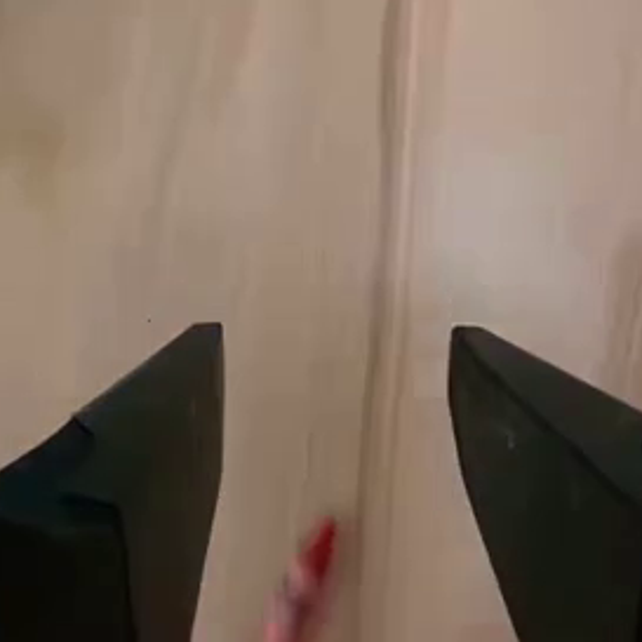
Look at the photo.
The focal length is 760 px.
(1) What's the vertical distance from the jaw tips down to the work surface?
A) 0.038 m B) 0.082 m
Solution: B
